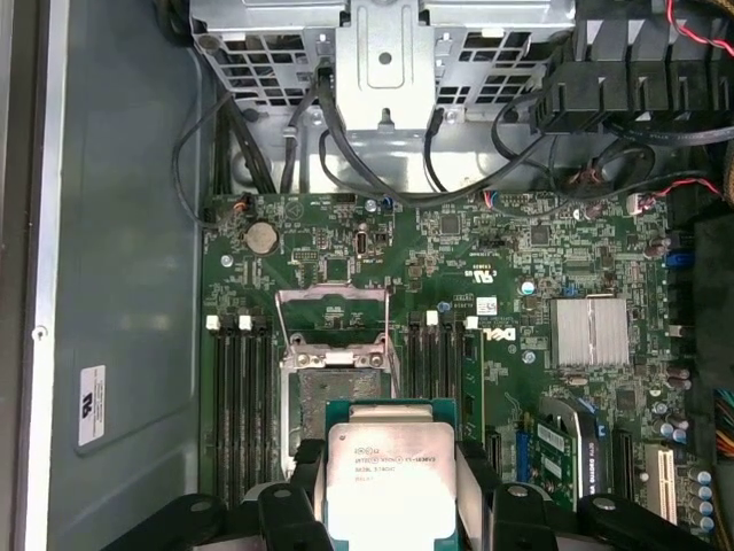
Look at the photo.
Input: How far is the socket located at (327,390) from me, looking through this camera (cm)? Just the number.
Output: 28.8
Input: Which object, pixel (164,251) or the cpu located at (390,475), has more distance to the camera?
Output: pixel (164,251)
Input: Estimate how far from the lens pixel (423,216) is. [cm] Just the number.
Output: 29.8
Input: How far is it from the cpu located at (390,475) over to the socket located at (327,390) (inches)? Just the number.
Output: 5.6
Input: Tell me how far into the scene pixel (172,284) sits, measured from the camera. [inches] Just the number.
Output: 10.2
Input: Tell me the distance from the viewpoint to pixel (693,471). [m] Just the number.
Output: 0.280
